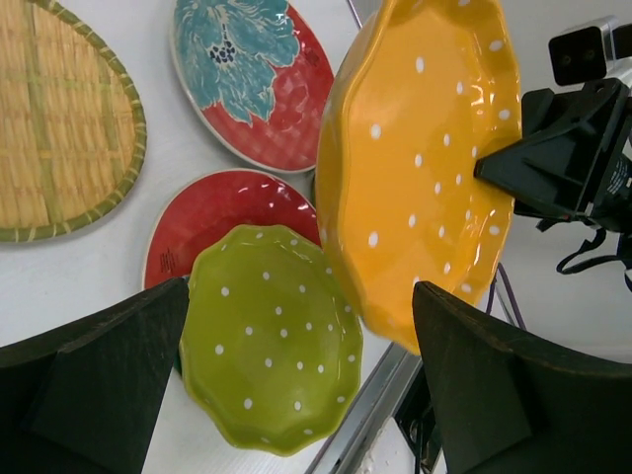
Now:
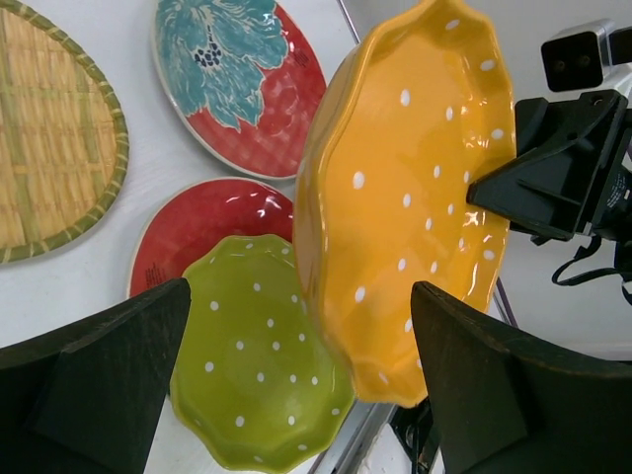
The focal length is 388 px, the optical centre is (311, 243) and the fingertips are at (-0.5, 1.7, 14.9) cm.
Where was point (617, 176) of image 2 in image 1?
[619, 163]
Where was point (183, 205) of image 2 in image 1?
[196, 194]
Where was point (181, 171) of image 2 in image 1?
[195, 161]
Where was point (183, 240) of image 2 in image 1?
[196, 227]
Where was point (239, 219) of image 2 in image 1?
[250, 209]
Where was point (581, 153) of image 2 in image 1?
[583, 137]
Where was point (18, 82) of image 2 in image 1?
[45, 73]
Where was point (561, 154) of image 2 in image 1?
[565, 137]
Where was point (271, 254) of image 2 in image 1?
[280, 244]
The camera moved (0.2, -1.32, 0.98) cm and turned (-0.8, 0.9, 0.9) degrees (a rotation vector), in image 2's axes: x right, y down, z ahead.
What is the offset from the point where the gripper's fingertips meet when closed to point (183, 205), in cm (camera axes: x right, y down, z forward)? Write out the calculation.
In image 1: (196, 194)
Lens distortion: small
With the camera's turn undone = (196, 194) rotated by (0.8, -0.9, -0.9) degrees = (188, 190)
Disparity in y = 190 − 205 = -15 px
Pixels from centre = 190 − 243 = -53 px
Depth = (focal length × move down − pixels from centre × move ahead) / disparity = (388 × (-1.32) − (-53) × 0.98) / (-15) = (-512.16 − (-51.94)) / (-15) = -460.22 / (-15) = 30.7 cm
Right of the camera = (x − centre x) × depth / focal length = (183 − 311) × 30.7 / 388 = -10.1 cm
Down from the camera = (y − centre y) × depth / focal length = (205 − 243) × 30.7 / 388 = -3.0 cm
Offset = (right, down, depth) − fingertips = (-10.1, -3.0, 30.7) − (-0.5, 1.7, 14.9) = (-9.6, -4.7, 15.8) cm
Between the fingers? no
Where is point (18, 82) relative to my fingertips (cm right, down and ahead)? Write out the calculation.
In image 1: (45, 73)
Lens distortion: small
With the camera's turn undone = (45, 73) rotated by (0.8, -0.9, -0.9) degrees = (32, 69)
Disparity in x = 32 − 18 = 14 px
Pixels from centre = 32 − 311 = -279 px
Depth = (focal length × move right − pixels from centre × move ahead) / disparity = (388 × 0.2 − (-279) × 0.98) / 14 = (77.6 − (-273.42)) / 14 = 351.02 / 14 = 25.1 cm
Right of the camera ≈ -19.3 cm
Down from the camera ≈ -10.6 cm
Offset = (right, down, depth) − fingertips = (-19.3, -10.6, 25.1) − (-0.5, 1.7, 14.9) = (-18.8, -12.3, 10.2) cm
Between the fingers? no
